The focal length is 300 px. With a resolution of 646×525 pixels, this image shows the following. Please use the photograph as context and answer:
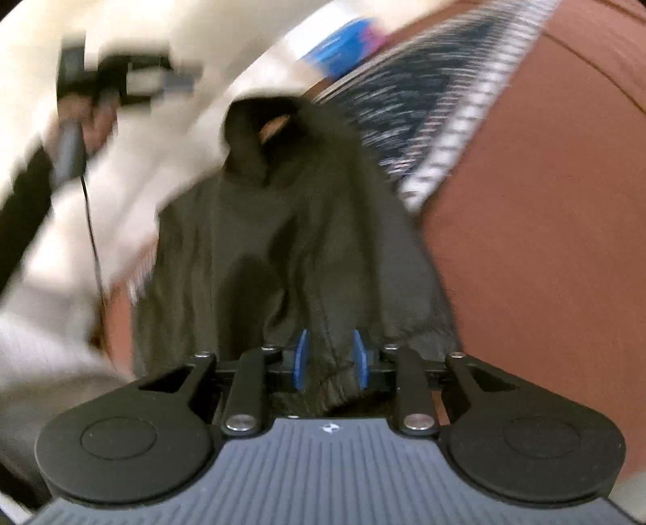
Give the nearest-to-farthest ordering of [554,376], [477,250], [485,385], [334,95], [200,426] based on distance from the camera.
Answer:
[200,426] < [485,385] < [554,376] < [477,250] < [334,95]

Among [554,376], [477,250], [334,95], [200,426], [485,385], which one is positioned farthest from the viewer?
[334,95]

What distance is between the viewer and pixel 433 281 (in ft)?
0.669

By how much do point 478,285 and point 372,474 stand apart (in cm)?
18.6

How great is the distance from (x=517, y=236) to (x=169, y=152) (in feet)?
2.132

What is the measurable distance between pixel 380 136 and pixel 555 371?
281 millimetres

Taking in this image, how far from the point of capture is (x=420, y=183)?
250mm

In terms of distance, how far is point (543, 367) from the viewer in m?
0.148

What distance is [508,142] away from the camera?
8.69 inches

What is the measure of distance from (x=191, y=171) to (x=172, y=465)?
0.687m

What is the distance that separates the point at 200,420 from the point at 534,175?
0.266 metres

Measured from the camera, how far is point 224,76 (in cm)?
44.9

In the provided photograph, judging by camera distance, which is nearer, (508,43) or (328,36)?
(508,43)

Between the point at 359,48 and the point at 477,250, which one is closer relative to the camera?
the point at 477,250

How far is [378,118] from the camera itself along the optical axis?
1.049ft

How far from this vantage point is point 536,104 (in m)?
0.211

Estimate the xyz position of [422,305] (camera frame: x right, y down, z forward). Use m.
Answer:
(0.064, 0.025, 0.198)

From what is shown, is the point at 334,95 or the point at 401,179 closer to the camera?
the point at 401,179

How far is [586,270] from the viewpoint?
0.149 m

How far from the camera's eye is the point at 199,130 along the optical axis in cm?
53.2

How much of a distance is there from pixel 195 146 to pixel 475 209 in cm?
57.1

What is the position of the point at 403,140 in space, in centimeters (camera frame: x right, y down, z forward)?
(7.6, -13.2, 28.2)

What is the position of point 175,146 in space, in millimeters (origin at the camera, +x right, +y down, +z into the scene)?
(-331, -263, 545)
